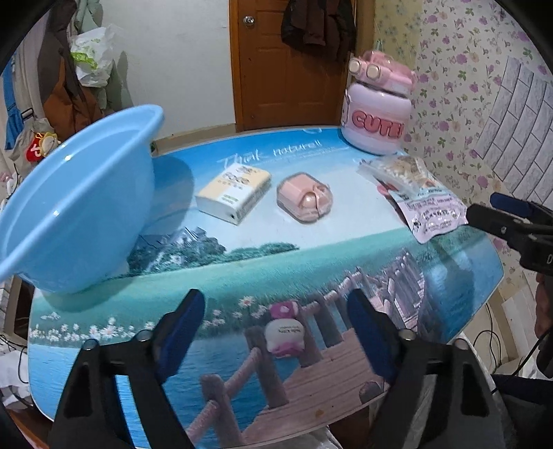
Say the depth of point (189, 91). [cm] roughly 113.7 centimetres
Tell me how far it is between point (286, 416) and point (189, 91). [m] roughly 1.634 metres
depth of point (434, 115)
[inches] roughly 31.2 inches
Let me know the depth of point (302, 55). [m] roughly 1.106 metres
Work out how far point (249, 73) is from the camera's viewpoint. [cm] roughly 114.7 centimetres
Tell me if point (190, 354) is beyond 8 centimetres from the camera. yes
